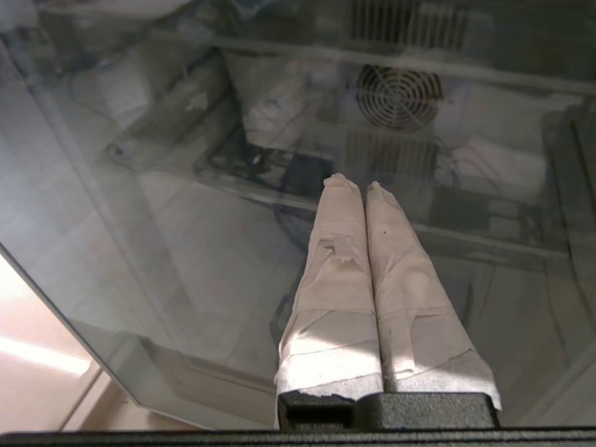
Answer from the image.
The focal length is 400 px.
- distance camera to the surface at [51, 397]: 43.2 cm
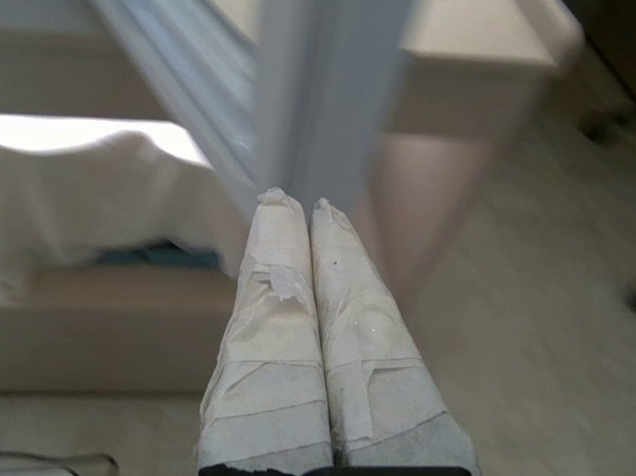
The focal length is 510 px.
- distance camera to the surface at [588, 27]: 236.4 cm
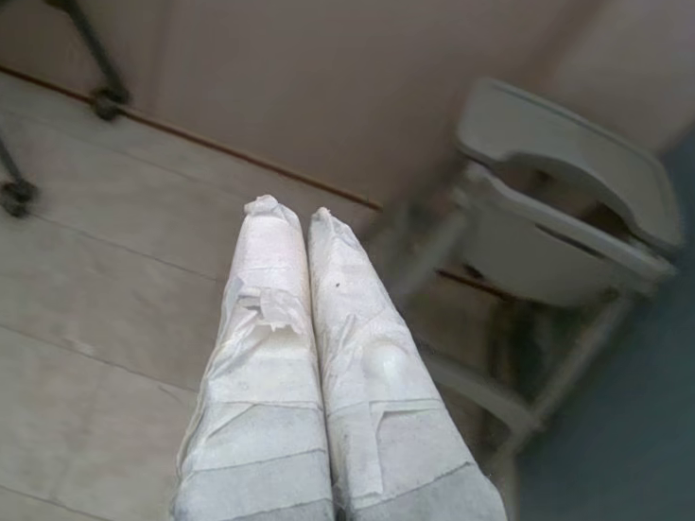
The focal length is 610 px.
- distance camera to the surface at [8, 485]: 112.7 cm
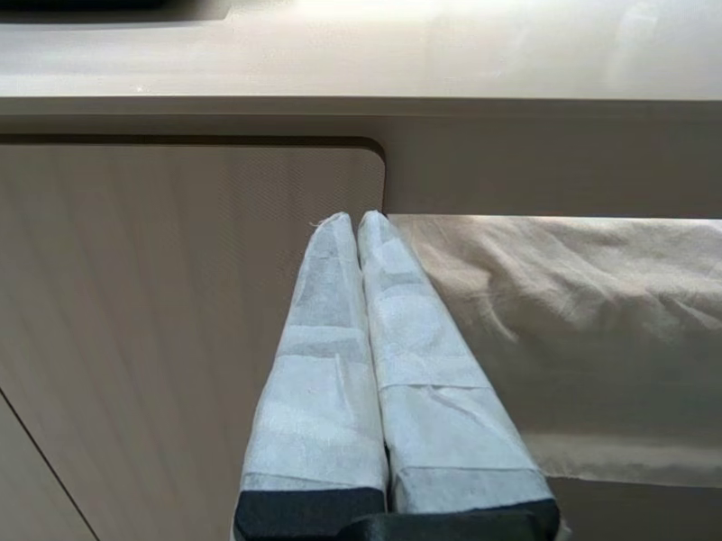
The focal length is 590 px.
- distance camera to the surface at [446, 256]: 75.0 cm
